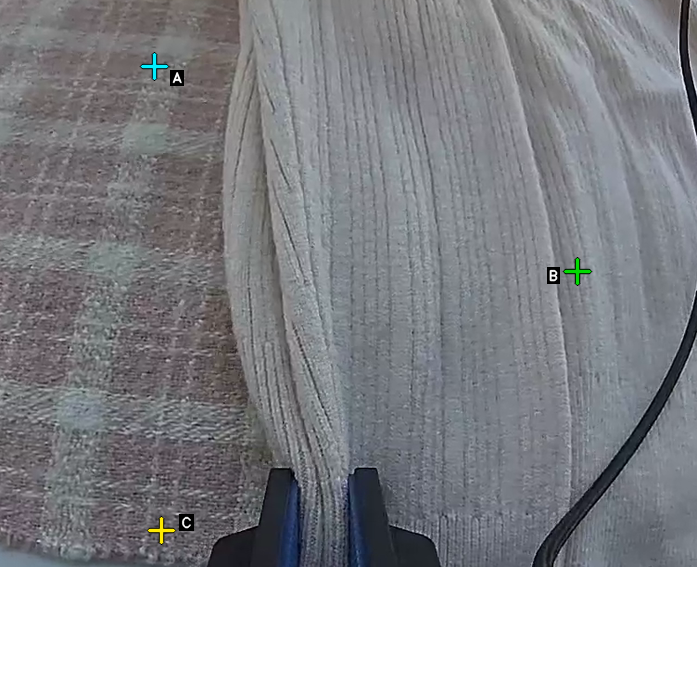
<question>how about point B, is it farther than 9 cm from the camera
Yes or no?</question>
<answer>yes</answer>
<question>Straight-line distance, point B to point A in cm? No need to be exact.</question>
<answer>17</answer>
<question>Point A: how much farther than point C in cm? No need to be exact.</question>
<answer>6</answer>
